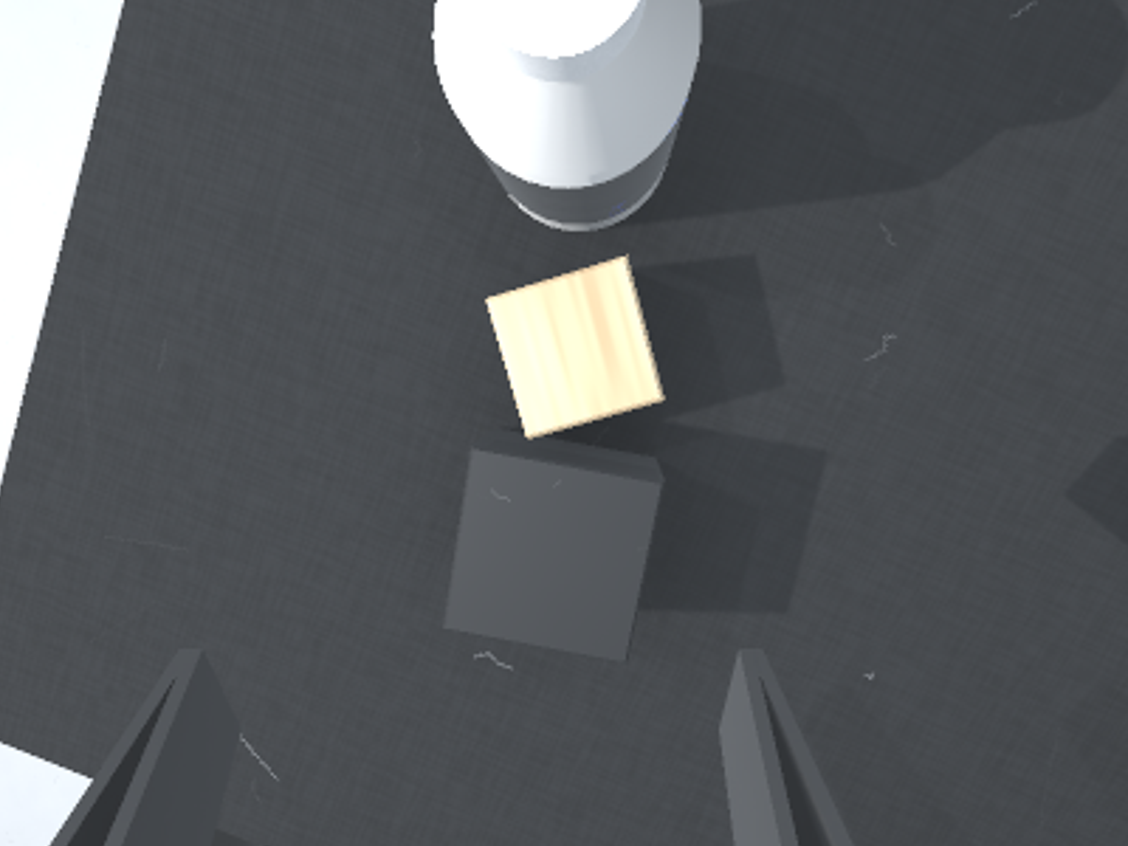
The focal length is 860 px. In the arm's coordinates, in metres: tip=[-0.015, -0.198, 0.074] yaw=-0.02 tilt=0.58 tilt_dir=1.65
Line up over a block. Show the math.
Block: at (554, 545)
Spot straight below the gripper: (545, 513)
Offset right in the picture: about 0.002 m
Offset up in the picture: about -0.009 m
Picture right, in the arm's axes = (cos(yaw), sin(yaw)) = (cos(-0.02), sin(-0.02)) = (1.000, -0.020)
Picture up, in the arm's axes = (-sin(yaw), cos(yaw)) = (0.020, 1.000)
Move = offset right * picture right + offset up * picture up = 0.002 * (1.000, -0.020) + (-0.009) * (0.020, 1.000) = (0.002, -0.009) m
Goal = tip + move = (-0.015, -0.198) + (0.002, -0.009) = (-0.013, -0.207) m
Distance to move = sqrt(0.002^2 + (-0.009)^2) = 0.009 m
Lined up already (within 0.02 m)? 0.009 < 0.02, so yes
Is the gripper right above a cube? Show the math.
Cube: at (576, 348)
Spot straight below the gripper: (545, 513)
Offset right in the picture: about 0.007 m
Offset up in the picture: about 0.042 m
Picture right, in the arm's axes = (cos(yaw), sin(yaw)) = (cos(-0.02), sin(-0.02)) = (1.000, -0.020)
Picture up, in the arm's axes = (-sin(yaw), cos(yaw)) = (0.020, 1.000)
Move = offset right * picture right + offset up * picture up = 0.007 * (1.000, -0.020) + 0.042 * (0.020, 1.000) = (0.008, 0.042) m
Goal = tip + move = (-0.015, -0.198) + (0.008, 0.042) = (-0.007, -0.156) m
Distance to move = sqrt(0.008^2 + 0.042^2) = 0.043 m
Lined up (within 0.02 m)? 0.043 >= 0.02, so no
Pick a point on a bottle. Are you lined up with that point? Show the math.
Bottle: at (565, 40)
Spot straight below the gripper: (545, 513)
Offset right in the picture: about 0.008 m
Offset up in the picture: about 0.089 m
Picture right, in the arm's axes = (cos(yaw), sin(yaw)) = (cos(-0.02), sin(-0.02)) = (1.000, -0.020)
Picture up, in the arm's axes = (-sin(yaw), cos(yaw)) = (0.020, 1.000)
Move = offset right * picture right + offset up * picture up = 0.008 * (1.000, -0.020) + 0.089 * (0.020, 1.000) = (0.010, 0.089) m
Goal = tip + move = (-0.015, -0.198) + (0.010, 0.089) = (-0.005, -0.109) m
Distance to move = sqrt(0.010^2 + 0.089^2) = 0.090 m
Lined up (within 0.02 m)? 0.090 >= 0.02, so no
